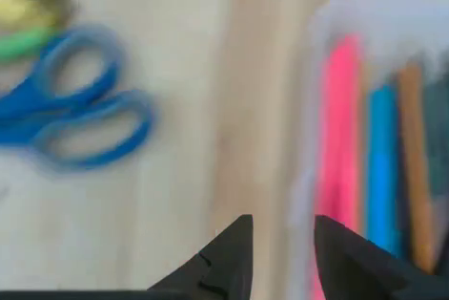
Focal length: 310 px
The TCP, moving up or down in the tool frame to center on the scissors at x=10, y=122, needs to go 0.021m up.
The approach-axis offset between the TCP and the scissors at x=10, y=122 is 0.077m.
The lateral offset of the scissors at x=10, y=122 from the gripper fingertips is 0.149m left.
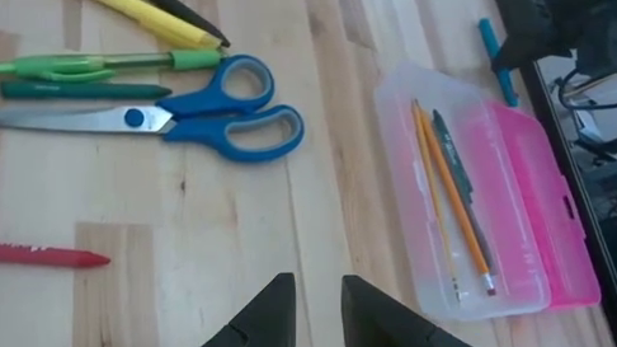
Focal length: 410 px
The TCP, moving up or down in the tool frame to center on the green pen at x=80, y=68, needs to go 0.053m up.
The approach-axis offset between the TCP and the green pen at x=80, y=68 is 0.136m.
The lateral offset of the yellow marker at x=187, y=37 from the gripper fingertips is 0.071m left.
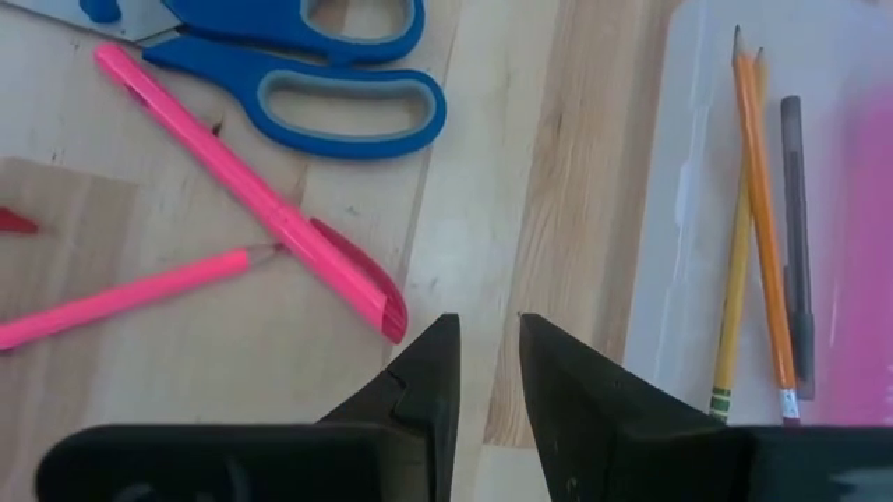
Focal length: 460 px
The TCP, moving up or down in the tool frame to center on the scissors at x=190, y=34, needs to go 0.072m up.
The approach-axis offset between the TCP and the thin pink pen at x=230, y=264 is 0.048m.
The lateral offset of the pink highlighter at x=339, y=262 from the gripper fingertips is 0.049m left.
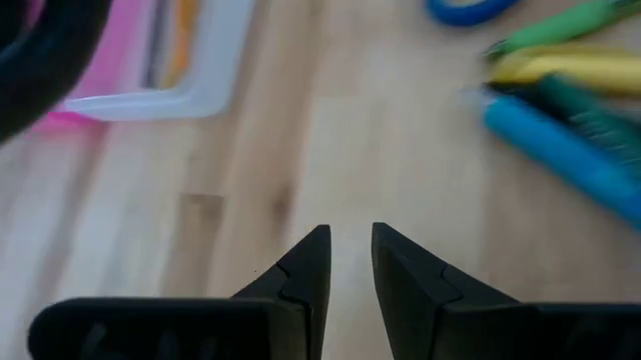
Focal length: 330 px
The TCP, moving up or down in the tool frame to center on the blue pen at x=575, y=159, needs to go 0.025m up.
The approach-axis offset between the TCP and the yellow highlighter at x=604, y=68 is 0.029m.
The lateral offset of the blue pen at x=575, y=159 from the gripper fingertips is 0.079m right.
